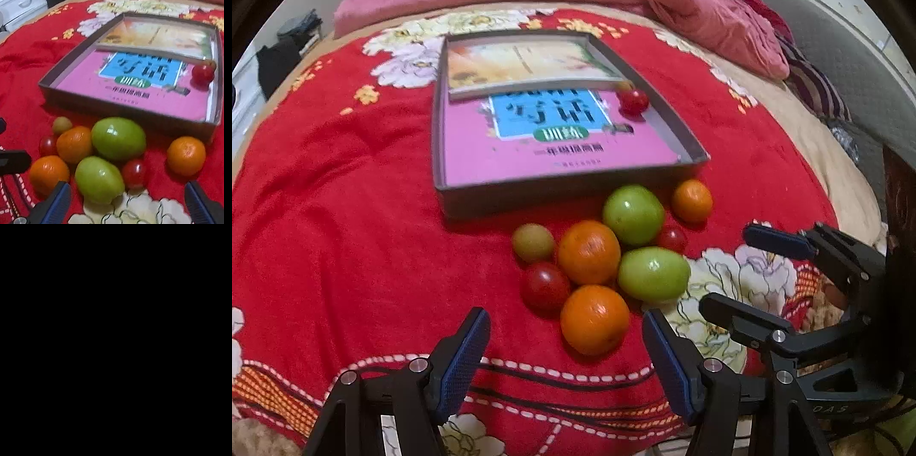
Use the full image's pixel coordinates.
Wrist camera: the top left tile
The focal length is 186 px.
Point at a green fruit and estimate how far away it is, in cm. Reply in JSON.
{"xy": [99, 180], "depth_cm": 15.2}
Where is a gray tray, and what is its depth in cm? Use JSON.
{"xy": [131, 111], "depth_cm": 18.5}
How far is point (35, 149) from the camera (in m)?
0.20
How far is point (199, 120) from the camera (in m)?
0.16
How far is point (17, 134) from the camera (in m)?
0.22
